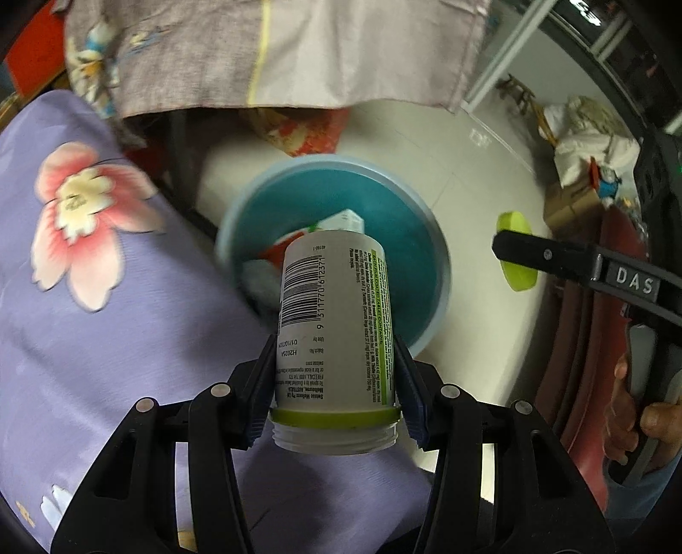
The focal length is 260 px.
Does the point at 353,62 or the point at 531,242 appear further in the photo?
the point at 353,62

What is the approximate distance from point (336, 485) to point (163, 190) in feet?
2.720

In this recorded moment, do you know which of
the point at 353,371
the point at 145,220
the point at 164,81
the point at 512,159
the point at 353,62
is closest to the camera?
the point at 353,371

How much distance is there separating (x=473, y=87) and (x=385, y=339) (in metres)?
1.590

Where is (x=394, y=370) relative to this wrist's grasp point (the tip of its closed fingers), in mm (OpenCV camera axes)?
(23, 1, -37)

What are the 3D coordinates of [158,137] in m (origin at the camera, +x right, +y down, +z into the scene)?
(-0.424, -0.339, 0.464)

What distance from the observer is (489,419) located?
63mm

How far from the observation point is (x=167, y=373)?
11.8cm

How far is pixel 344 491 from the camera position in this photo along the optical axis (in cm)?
12.1

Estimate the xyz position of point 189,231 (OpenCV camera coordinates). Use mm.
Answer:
(-134, -42, 215)

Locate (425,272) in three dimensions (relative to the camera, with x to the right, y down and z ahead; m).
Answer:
(0.106, -0.004, 0.289)

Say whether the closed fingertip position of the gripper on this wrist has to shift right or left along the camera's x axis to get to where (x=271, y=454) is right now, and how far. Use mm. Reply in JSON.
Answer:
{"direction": "left", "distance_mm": 35}

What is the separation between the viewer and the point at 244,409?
2.68 inches

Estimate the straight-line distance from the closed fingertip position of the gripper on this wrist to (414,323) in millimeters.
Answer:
162

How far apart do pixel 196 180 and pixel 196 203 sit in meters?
0.088

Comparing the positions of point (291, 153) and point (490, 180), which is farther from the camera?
point (490, 180)

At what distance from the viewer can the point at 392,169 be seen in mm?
866

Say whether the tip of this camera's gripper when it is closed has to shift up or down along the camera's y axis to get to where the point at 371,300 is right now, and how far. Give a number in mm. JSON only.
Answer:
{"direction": "up", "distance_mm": 26}

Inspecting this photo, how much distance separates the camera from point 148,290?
127 millimetres

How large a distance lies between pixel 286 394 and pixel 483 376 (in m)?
0.844

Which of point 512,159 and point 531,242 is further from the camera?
point 512,159

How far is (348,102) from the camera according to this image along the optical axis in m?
0.386

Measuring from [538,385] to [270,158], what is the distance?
1.306 meters

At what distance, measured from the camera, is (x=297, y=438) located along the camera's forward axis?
0.075 metres

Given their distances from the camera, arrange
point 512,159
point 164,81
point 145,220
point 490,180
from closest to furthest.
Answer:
point 145,220 → point 164,81 → point 490,180 → point 512,159

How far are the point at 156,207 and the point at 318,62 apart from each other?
0.367m

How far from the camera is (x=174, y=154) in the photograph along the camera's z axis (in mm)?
451
